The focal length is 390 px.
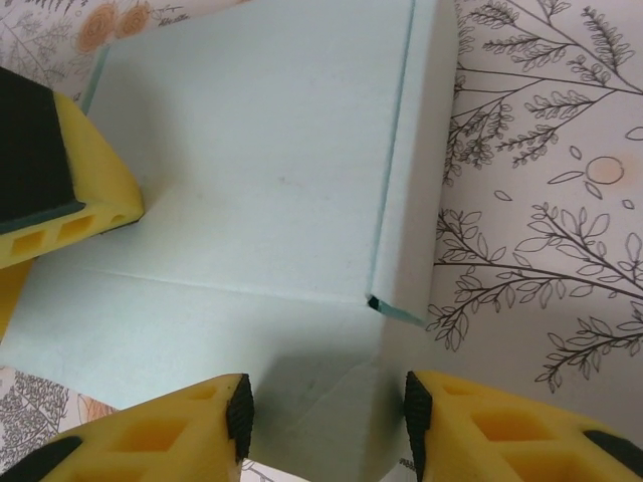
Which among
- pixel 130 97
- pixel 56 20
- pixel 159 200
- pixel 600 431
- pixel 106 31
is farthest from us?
pixel 56 20

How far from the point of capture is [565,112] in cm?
12.2

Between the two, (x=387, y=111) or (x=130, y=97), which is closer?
(x=387, y=111)

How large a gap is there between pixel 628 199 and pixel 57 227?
0.500 feet

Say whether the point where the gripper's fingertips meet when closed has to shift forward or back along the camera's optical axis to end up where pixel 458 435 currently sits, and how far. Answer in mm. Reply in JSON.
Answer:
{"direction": "back", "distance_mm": 31}

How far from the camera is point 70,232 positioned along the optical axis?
0.11 metres

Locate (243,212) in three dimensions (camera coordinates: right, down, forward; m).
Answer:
(-0.023, -0.008, 0.114)

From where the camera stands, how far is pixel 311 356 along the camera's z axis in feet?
0.31

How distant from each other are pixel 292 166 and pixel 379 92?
30 mm

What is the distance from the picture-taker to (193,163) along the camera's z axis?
5.07 inches

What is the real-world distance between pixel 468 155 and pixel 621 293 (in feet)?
0.20

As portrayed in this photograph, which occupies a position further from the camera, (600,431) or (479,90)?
(479,90)

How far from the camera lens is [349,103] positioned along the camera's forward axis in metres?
0.11

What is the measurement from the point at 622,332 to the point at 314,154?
93 millimetres

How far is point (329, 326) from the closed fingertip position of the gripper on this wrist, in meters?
0.01

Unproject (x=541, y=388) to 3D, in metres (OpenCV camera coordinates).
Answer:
(0.059, 0.040, 0.105)

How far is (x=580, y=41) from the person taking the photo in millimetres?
126

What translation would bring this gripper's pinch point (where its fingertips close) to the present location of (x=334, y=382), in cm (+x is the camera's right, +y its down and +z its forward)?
(0.1, -0.3, -0.3)

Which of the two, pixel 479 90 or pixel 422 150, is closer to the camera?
pixel 422 150

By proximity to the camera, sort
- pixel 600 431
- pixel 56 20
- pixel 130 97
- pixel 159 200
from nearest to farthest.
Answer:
1. pixel 600 431
2. pixel 159 200
3. pixel 130 97
4. pixel 56 20

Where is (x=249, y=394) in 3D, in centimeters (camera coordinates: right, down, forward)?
(-1.7, 3.5, 8.9)

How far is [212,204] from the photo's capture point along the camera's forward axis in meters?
0.12

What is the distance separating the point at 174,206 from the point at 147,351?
0.05m

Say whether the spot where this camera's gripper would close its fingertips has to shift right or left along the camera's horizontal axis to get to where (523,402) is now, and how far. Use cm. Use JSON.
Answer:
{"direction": "right", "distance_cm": 3.6}

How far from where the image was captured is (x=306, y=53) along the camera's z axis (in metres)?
0.12

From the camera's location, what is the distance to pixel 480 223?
124 millimetres

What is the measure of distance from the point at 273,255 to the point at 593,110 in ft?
0.35
